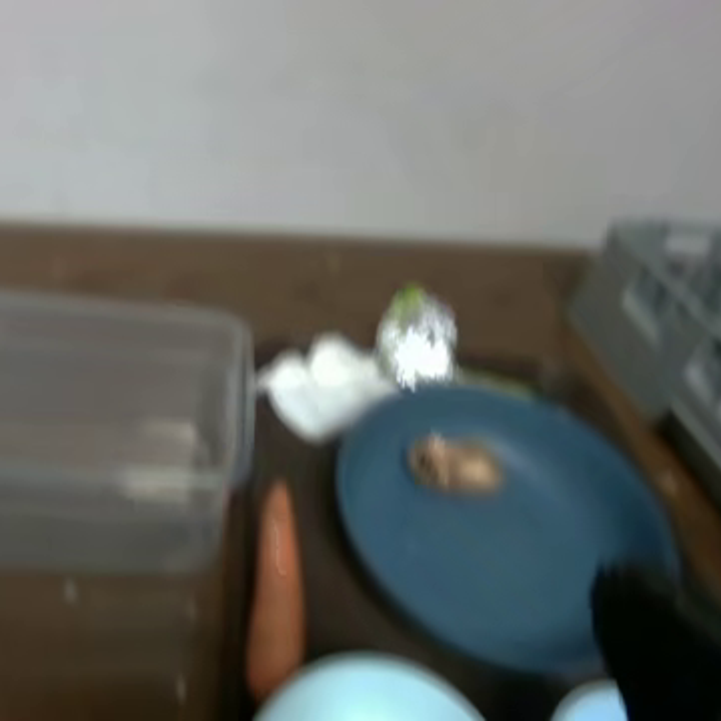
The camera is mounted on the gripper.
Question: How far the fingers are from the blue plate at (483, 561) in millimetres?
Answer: Around 343 mm, I'd say.

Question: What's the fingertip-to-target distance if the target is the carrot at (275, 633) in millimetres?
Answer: Estimated at 250 mm.

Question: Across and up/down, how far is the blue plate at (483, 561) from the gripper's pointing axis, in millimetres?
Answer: Shift 120 mm to the right and 217 mm down.

